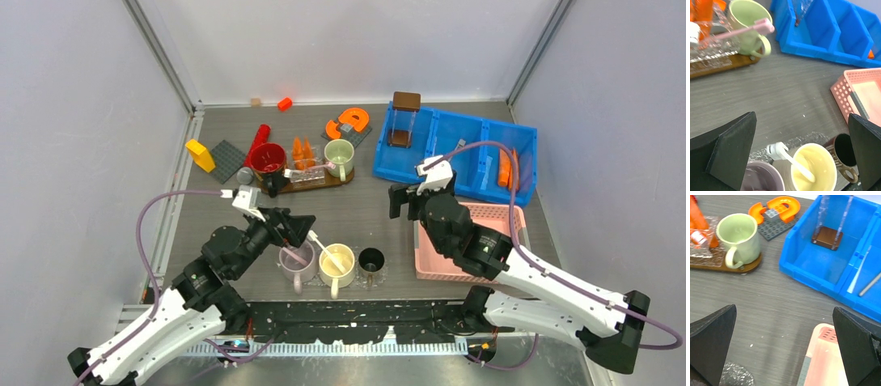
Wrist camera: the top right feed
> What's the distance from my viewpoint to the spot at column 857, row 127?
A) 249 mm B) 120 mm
B) 120 mm
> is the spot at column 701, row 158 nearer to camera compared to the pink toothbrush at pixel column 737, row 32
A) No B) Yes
B) Yes
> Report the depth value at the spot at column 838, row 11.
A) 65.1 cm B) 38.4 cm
A) 65.1 cm
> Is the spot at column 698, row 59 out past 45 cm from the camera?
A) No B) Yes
A) No
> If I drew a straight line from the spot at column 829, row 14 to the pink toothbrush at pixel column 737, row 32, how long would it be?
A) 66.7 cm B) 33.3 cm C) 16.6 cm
B) 33.3 cm
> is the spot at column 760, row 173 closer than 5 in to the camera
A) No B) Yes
A) No
